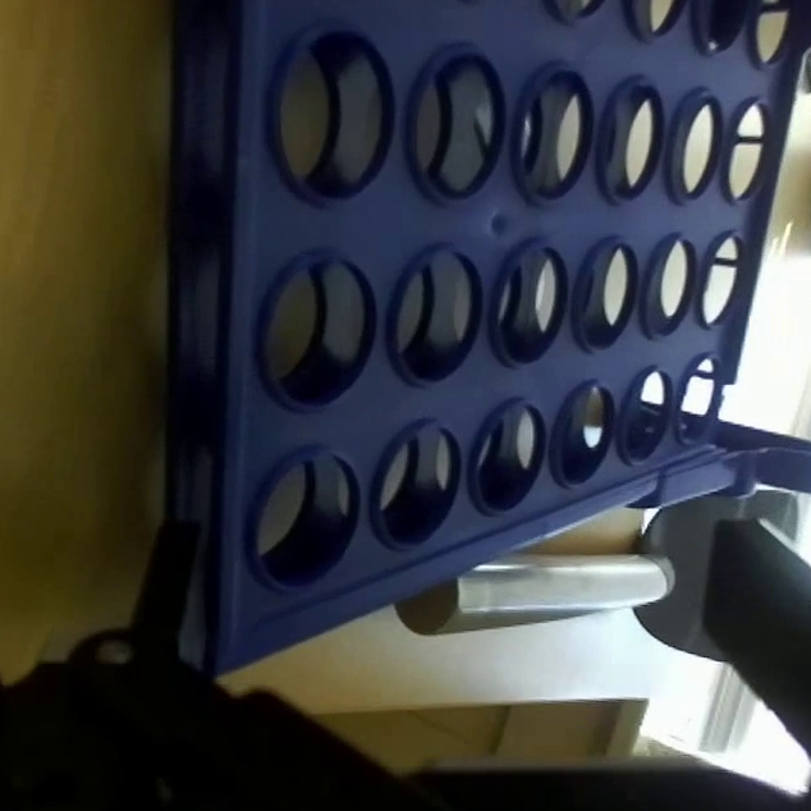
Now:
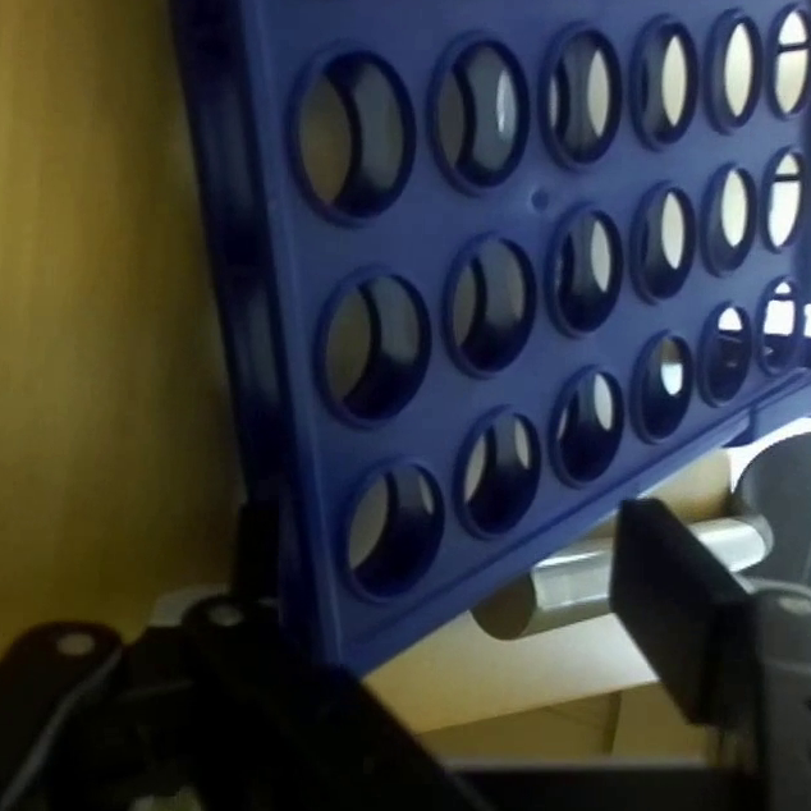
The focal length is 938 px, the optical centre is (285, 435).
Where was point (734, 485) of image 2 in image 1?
[644, 529]
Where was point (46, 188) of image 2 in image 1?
[67, 126]
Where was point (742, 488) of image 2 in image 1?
[651, 532]
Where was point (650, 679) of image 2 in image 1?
[544, 698]
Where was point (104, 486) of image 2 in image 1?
[75, 424]
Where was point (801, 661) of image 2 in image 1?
on the gripper
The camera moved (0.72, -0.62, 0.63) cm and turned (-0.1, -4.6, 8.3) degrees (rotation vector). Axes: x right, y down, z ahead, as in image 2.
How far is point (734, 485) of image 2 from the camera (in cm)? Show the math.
In image 1: (644, 529)
Lens distortion: small
Corrected for the turn = (644, 529) rotated by (0.1, 4.6, -8.3) degrees = (743, 470)
Shift in y = 470 - 485 = -15 px
Pixels from centre = 470 - 435 = 35 px
Depth = (focal length × move down - pixels from centre × move ahead) / shift = (938 × (-0.62) - 35 × 0.63) / (-15) = (-581.56 - 22.05) / (-15) = -603.61 / (-15) = 40.2 cm
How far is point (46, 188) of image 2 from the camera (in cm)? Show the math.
In image 1: (67, 126)
Lens distortion: small
Corrected for the turn = (67, 126) rotated by (0.1, 4.6, -8.3) degrees = (103, 158)
Shift in x = 103 - 46 = 57 px
Pixels from centre = 103 - 285 = -182 px
Depth = (focal length × move right - pixels from centre × move ahead) / shift = (938 × 0.72 - (-182) × 0.63) / 57 = (675.36 - (-114.66)) / 57 = 790.02 / 57 = 13.9 cm
